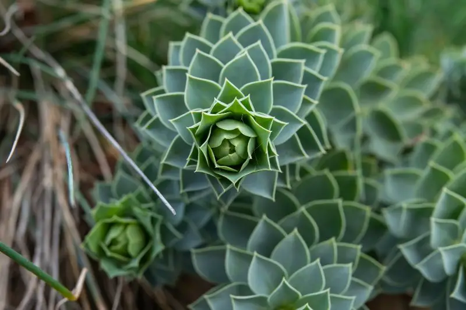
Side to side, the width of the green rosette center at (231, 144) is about 2.0 cm.
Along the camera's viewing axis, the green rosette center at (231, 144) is 30.2 cm out.
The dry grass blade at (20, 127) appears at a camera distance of 34.5 cm.
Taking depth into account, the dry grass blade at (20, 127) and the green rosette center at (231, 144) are 10.7 cm apart.
